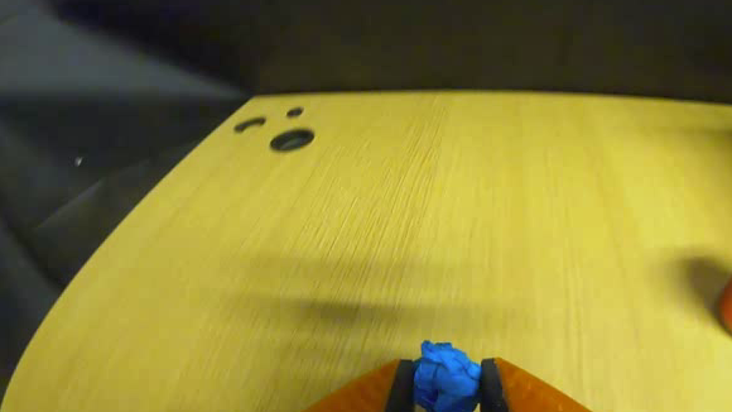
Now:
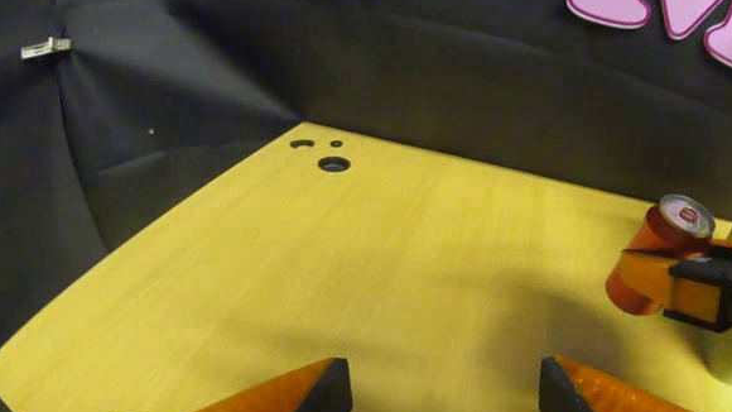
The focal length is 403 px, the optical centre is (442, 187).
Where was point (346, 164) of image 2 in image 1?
[309, 137]
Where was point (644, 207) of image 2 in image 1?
[719, 120]
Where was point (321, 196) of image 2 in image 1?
[280, 185]
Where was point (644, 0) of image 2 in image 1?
out of view
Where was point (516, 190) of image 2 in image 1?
[559, 124]
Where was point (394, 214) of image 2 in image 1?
[395, 196]
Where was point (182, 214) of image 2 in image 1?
[105, 266]
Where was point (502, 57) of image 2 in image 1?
out of view
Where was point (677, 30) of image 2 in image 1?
out of view
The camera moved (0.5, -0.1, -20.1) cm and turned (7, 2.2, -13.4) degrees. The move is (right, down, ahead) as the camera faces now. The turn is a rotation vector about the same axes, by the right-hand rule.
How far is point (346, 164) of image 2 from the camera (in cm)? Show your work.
Same point in image 1: (309, 137)
Lens distortion: too large to triangulate
Depth by eye ≈ 64.8 cm
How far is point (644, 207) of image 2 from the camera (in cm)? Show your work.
Same point in image 1: (719, 120)
Lens distortion: too large to triangulate
Depth by eye ≈ 69.5 cm
